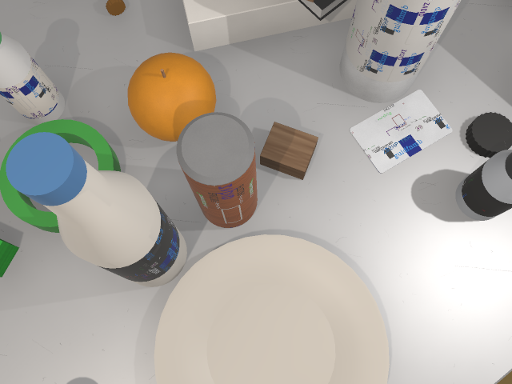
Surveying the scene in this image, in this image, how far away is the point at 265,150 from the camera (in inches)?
17.17

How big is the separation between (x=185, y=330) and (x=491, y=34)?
1.390ft

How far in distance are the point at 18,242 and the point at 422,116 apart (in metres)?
0.401

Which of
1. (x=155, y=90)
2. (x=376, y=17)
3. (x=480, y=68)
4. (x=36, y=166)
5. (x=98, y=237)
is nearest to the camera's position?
(x=36, y=166)

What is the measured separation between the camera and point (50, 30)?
50.5cm

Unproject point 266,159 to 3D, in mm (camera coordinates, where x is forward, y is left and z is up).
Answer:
(438, -9, 30)

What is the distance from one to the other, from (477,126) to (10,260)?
446mm

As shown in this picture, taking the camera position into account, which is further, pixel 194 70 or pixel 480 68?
pixel 480 68

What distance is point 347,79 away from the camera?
1.535 feet

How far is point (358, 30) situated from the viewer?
401 millimetres

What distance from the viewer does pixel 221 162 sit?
315 millimetres

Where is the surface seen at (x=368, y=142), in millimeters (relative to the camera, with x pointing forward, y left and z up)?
(461, -108, 47)

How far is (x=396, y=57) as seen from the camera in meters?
0.397

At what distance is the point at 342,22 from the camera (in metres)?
0.502

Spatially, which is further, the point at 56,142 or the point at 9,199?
the point at 9,199

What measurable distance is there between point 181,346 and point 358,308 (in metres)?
0.151

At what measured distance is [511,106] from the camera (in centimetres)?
47.1
